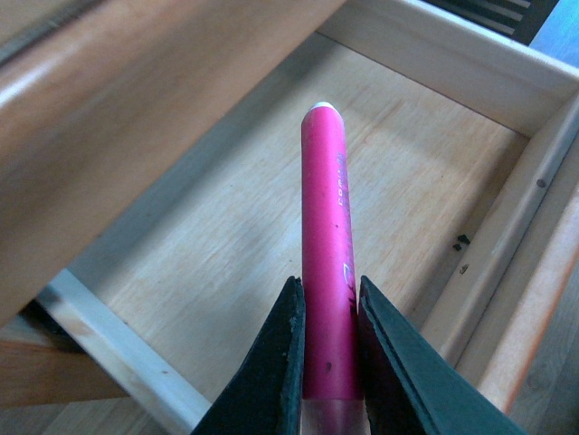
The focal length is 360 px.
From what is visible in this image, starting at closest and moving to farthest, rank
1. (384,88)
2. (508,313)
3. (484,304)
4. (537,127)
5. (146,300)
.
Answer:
(508,313), (484,304), (146,300), (537,127), (384,88)

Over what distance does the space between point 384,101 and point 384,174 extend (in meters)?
0.085

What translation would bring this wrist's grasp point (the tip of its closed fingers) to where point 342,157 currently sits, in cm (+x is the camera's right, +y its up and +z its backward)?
(1.0, 4.4, -2.5)

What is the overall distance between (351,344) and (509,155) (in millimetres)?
308

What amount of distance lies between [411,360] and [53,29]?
137 mm

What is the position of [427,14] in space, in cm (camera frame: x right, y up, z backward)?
(11.5, 17.3, -29.8)

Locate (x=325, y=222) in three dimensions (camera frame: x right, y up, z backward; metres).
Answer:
(0.011, 0.000, -0.108)

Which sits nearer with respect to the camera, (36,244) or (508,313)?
(36,244)

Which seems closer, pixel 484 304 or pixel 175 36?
pixel 175 36

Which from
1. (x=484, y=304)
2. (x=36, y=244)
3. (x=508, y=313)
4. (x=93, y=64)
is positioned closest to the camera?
(x=93, y=64)

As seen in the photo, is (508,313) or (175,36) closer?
(175,36)

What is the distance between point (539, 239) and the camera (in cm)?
18.4

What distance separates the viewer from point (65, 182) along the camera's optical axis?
0.437 feet

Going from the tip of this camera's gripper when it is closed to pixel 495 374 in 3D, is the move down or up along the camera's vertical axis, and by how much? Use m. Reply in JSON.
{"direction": "down", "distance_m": 0.041}

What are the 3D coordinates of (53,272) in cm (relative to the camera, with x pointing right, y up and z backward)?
(-10.4, -2.2, -15.8)

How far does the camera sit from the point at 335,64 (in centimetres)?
37.1

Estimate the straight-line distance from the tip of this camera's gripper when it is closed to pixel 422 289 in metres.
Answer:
0.194

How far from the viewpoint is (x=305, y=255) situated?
0.106m

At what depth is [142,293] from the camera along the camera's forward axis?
0.268 meters

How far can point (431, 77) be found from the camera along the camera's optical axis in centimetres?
34.1

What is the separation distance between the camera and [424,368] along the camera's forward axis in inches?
2.61

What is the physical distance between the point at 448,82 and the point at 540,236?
0.669ft

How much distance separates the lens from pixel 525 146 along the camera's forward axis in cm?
32.3

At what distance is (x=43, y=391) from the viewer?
20.5 centimetres

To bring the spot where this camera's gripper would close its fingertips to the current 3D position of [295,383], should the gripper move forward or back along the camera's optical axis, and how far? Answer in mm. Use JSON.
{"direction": "back", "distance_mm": 34}

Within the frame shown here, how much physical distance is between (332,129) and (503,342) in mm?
116

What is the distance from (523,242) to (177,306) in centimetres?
23.0
